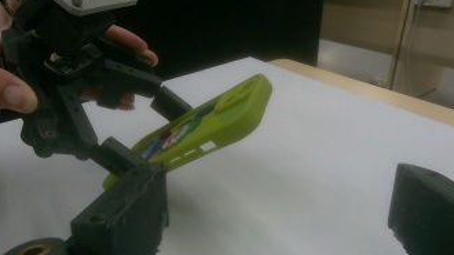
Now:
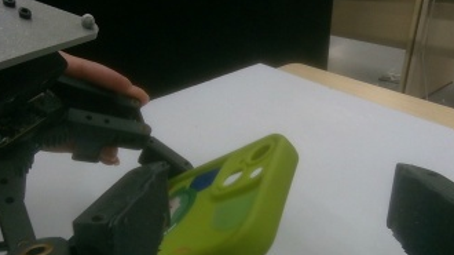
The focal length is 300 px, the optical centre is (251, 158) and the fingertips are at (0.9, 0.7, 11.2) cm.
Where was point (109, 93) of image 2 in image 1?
[131, 51]
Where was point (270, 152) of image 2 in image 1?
[254, 83]
